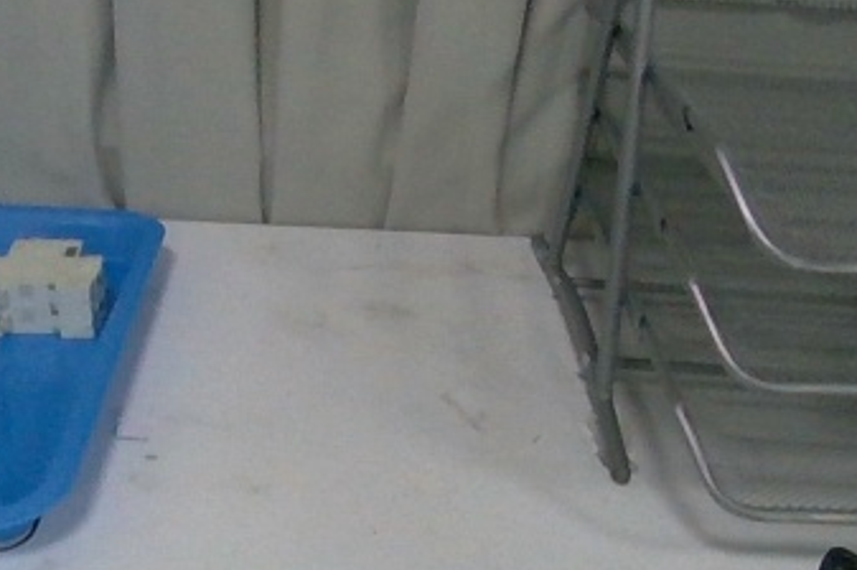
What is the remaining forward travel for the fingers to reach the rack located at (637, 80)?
roughly 40.9 cm
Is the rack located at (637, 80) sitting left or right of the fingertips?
right
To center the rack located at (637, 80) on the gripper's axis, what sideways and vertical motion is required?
right 16.0 cm; down 7.4 cm
